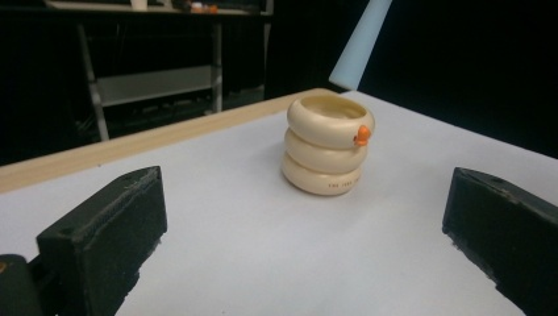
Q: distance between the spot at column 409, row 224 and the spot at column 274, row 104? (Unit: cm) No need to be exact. 42 centimeters.
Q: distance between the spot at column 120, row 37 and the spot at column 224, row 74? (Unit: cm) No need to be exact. 83 centimeters.
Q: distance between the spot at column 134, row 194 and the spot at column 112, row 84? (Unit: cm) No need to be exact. 172 centimeters.
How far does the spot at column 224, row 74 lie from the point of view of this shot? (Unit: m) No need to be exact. 2.21 meters.
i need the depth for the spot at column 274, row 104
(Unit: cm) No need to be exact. 65 centimeters.
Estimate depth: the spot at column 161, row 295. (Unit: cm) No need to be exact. 22 centimeters.
